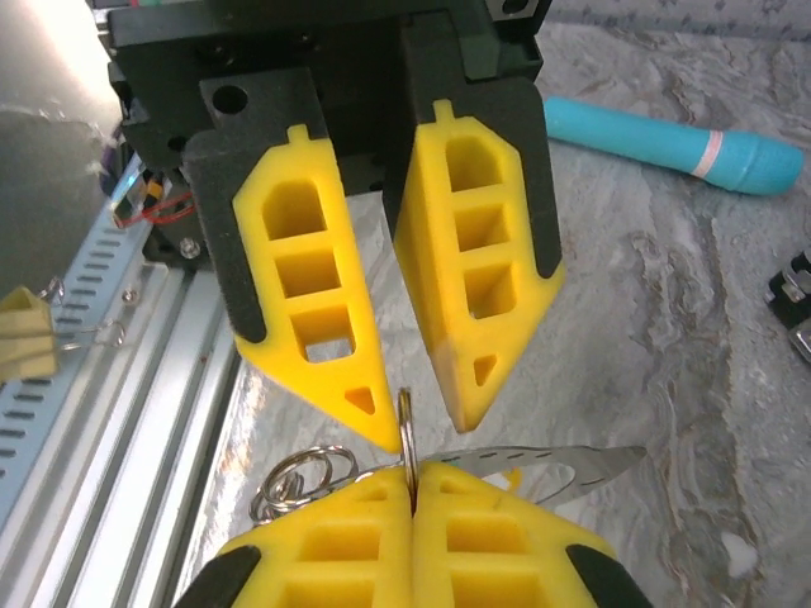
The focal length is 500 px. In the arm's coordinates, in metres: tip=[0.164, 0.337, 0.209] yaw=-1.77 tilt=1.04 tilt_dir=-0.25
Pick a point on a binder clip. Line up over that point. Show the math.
Binder clip: at (32, 345)
Where the gripper would land: (386, 584)
Error right in the image ≈ -0.204 m
Error up in the image ≈ 0.119 m
Image right, in the arm's axes = (cos(yaw), sin(yaw)) = (cos(-1.77), sin(-1.77)) = (-0.198, -0.980)
Image up, in the arm's axes = (-sin(yaw), cos(yaw)) = (0.980, -0.198)
Move = error right * image right + error up * image up = -0.204 * (-0.198, -0.980) + 0.119 * (0.980, -0.198) = (0.157, 0.176) m
New position = tip + move = (0.164, 0.337) + (0.157, 0.176) = (0.321, 0.513) m
Distance to move = sqrt(0.157^2 + 0.176^2) = 0.236 m
Lined up already (within 0.02 m)? 0.236 >= 0.02, so no
